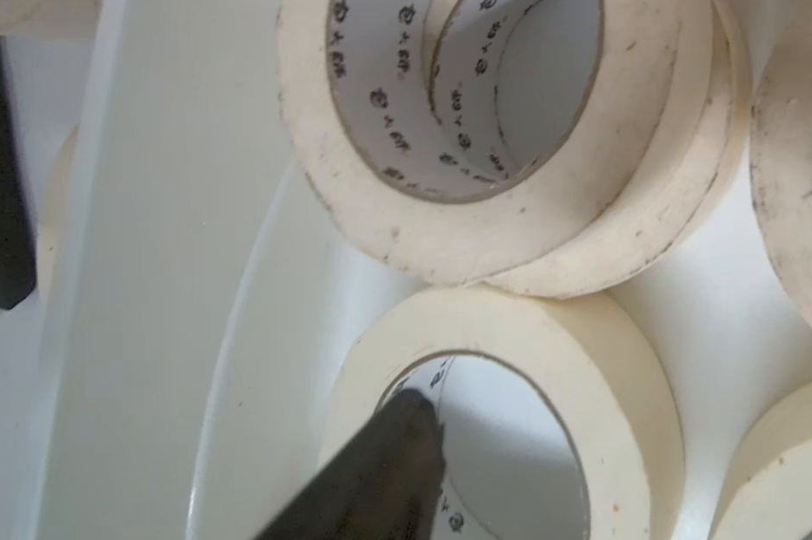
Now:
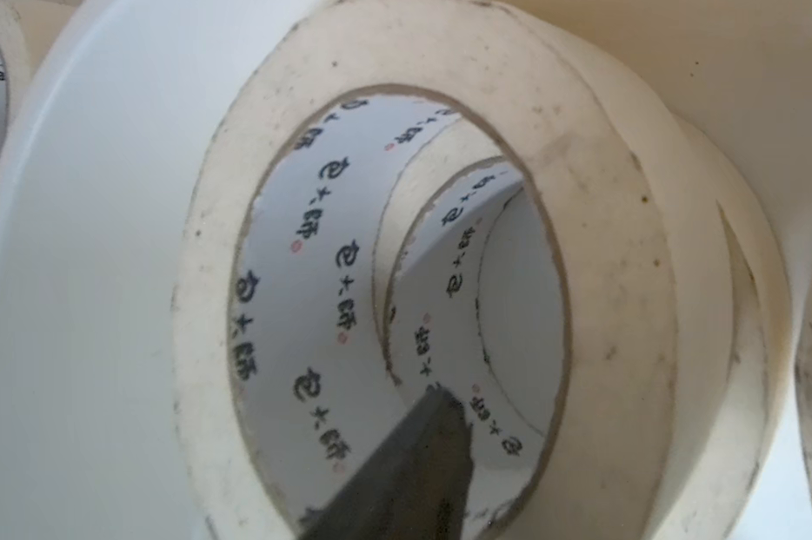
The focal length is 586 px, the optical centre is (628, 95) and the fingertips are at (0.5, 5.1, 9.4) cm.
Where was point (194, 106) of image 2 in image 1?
out of view
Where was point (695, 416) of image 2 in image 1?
[683, 107]
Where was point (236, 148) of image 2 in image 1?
out of view
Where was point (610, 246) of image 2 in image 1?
out of view
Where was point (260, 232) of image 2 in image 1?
out of view
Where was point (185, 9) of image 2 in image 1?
out of view
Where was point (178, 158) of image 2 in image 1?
out of view
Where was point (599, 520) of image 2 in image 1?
[612, 153]
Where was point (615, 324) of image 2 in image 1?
[637, 26]
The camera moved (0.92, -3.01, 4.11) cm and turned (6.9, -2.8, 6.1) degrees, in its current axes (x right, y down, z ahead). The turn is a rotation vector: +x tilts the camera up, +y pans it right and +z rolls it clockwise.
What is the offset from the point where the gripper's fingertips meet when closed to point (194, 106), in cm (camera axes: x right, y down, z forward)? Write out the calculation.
Match in image 1: out of view, so can't triangulate
Estimated depth ~ 14.2 cm
Right of the camera = (x - centre x) * depth / focal length = (194 - 628) * 14.2 / 586 = -10.5 cm
Down from the camera = (y - centre y) * depth / focal length = (106 - 95) * 14.2 / 586 = 0.3 cm
Offset = (right, down, depth) - fingertips = (-10.5, 0.3, 14.2) - (0.5, 5.1, 9.4) = (-11.0, -4.8, 4.8) cm
If I closed now, would that point be between the fingertips? no
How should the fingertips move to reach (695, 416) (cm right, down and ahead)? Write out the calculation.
Match in image 1: (683, 107)
Lens distortion: small, but non-square pixels can throw off triangulation
Estimated depth ~ 9.2 cm
Right of the camera ~ 1.0 cm
Down from the camera ~ 4.7 cm
Offset = (right, down, depth) - fingertips = (1.0, 4.7, 9.2) - (0.5, 5.1, 9.4) = (0.5, -0.4, -0.2) cm
If I closed now, would that point be between the fingertips? yes
